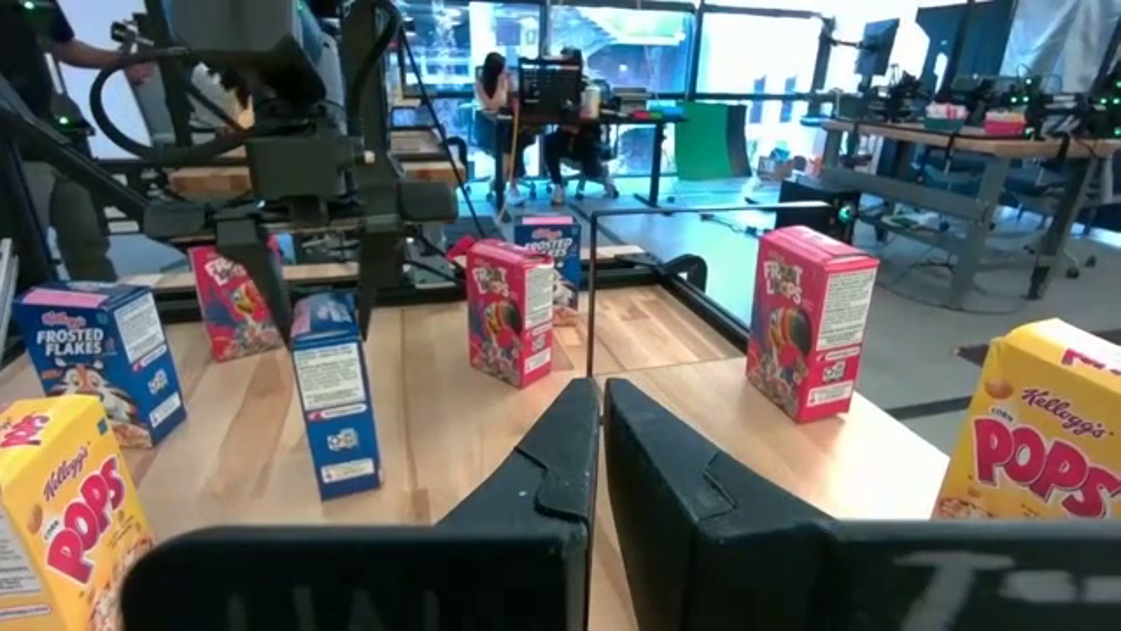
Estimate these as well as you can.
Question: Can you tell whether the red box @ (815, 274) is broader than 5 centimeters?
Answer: Yes.

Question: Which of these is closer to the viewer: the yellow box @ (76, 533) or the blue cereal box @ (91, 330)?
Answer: yellow box

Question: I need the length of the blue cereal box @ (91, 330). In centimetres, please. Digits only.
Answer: 12.8

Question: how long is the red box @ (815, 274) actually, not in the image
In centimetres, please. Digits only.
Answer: 12.9

